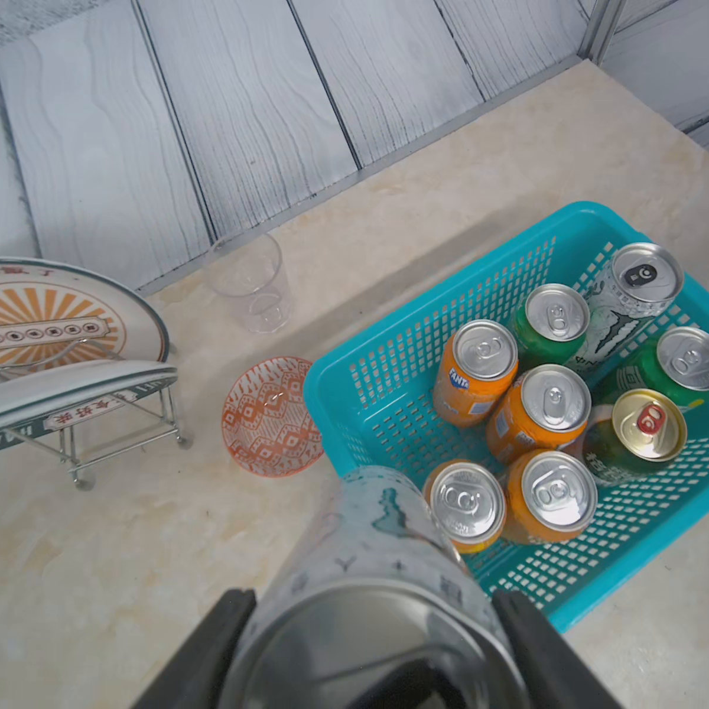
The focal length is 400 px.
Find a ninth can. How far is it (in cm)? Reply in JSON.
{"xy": [480, 350], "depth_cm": 33.2}
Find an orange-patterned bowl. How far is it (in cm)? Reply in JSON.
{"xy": [271, 436], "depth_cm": 42.4}
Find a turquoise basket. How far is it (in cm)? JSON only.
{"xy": [369, 382], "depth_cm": 39.6}
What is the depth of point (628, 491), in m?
0.360
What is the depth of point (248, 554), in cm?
39.3
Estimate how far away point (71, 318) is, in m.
0.347
